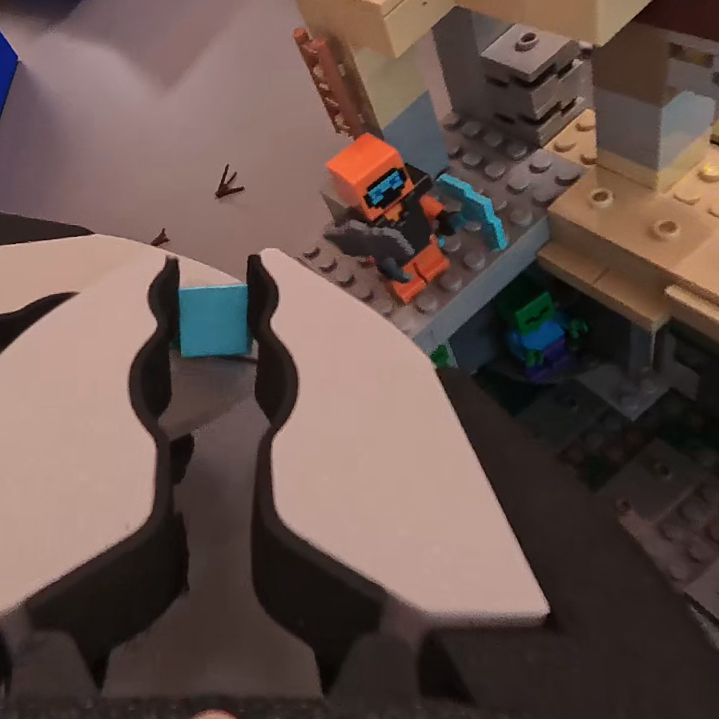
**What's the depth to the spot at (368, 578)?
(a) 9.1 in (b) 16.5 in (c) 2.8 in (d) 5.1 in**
c

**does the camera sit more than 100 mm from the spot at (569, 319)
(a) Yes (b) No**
a

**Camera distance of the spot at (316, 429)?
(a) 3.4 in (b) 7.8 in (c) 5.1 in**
a

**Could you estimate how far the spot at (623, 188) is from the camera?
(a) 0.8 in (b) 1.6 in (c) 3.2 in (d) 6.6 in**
d

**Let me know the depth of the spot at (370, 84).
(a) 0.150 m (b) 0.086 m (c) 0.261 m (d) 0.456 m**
a

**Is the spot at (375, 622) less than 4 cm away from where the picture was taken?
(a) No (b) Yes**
a

